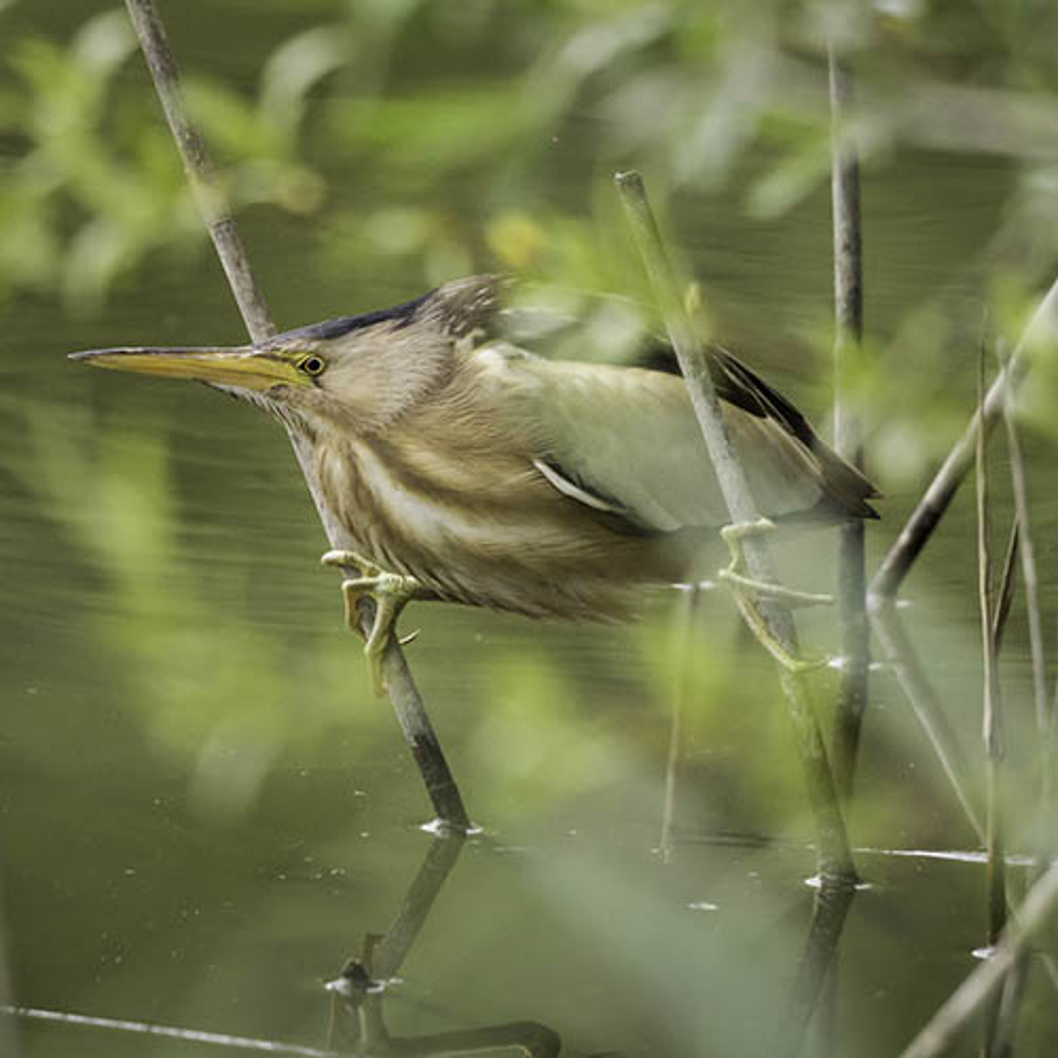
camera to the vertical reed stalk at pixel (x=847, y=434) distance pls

1.244 m

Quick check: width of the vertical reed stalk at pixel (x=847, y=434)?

0.009 m

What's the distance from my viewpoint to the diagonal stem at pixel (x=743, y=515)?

1.096 m

